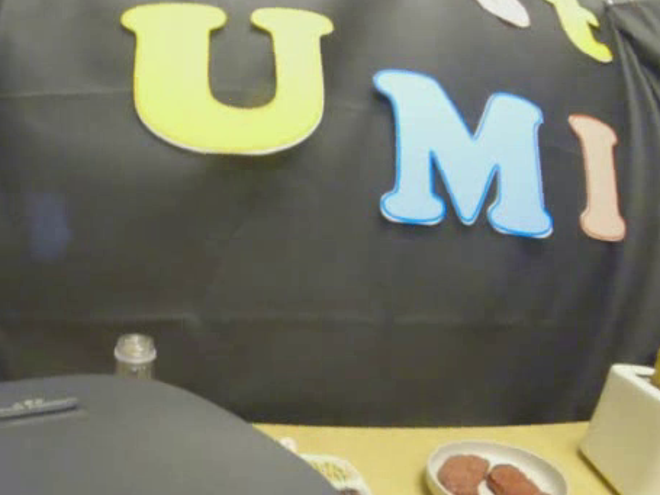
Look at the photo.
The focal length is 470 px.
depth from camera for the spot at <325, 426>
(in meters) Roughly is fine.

about 0.80 meters

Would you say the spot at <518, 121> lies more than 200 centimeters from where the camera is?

no

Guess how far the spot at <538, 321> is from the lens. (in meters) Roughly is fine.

about 0.91 meters

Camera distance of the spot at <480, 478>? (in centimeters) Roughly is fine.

about 59 centimeters

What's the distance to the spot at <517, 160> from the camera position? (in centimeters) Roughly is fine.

about 90 centimeters

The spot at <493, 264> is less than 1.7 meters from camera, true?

yes

